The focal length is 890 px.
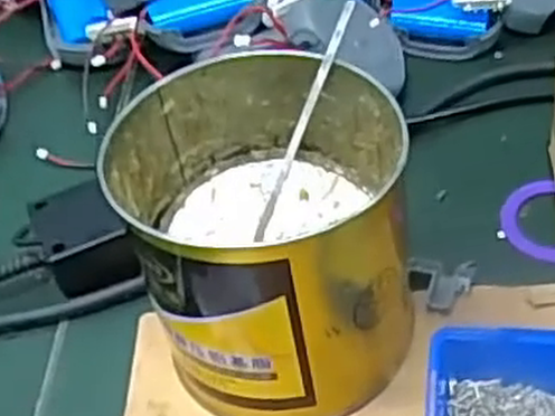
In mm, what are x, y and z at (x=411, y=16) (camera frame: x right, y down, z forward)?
(89, -128, 592)

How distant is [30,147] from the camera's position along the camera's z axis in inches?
22.30

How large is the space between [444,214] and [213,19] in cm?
19.1

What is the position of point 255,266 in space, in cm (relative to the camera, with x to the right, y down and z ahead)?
(-0.8, 2.4, 37.9)

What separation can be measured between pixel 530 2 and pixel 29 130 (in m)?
0.329

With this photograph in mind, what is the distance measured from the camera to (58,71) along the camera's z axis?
614 mm

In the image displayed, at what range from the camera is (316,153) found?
1.476 ft

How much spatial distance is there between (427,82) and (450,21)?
4.5 cm

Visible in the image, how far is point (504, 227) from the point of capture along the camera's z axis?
0.485 metres

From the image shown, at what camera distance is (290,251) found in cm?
37.6

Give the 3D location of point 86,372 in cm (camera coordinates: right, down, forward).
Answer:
(-9.0, 8.0, 45.9)

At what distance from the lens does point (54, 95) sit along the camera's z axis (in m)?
0.601

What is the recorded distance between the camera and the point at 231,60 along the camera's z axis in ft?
1.352

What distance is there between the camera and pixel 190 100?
0.421 m

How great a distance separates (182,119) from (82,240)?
9.2cm

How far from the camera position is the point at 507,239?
0.480 meters

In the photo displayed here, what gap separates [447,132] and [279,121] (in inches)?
5.43

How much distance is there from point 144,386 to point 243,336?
0.236 ft
